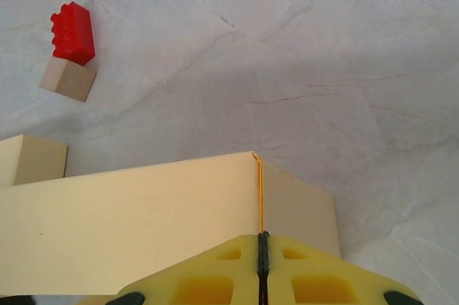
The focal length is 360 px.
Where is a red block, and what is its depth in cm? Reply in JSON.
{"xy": [73, 40], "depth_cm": 32.7}
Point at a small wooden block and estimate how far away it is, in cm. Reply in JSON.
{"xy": [68, 79], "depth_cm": 30.7}
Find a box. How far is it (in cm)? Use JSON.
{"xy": [80, 235], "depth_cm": 13.2}
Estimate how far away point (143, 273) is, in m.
0.114
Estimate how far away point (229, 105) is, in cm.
24.1
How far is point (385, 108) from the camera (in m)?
0.189
